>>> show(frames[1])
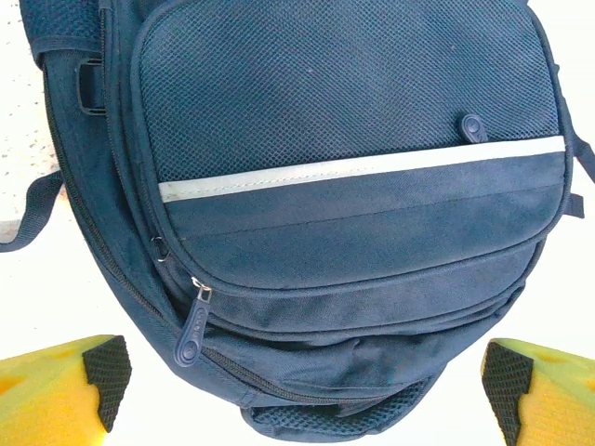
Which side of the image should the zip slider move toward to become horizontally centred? right
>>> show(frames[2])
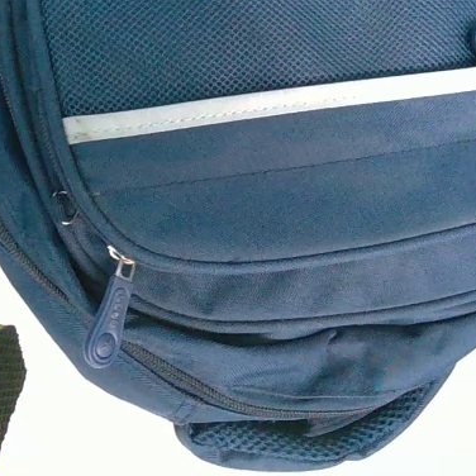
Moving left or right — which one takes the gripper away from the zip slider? right
